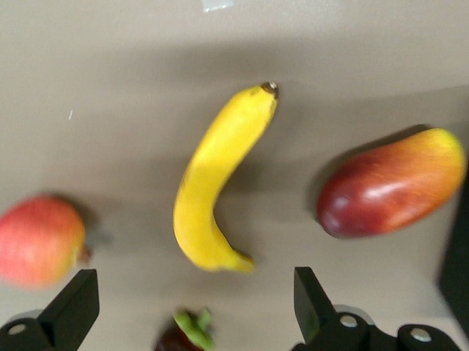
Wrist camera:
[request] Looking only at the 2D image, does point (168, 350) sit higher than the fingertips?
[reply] No
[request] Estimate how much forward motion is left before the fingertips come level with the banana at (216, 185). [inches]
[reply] 4.2 in
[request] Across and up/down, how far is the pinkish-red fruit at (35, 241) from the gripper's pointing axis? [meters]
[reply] Left: 0.141 m; down: 0.023 m
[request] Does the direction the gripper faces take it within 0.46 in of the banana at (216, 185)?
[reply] No
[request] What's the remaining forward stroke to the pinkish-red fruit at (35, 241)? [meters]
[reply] 0.106 m
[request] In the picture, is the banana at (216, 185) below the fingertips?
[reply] No
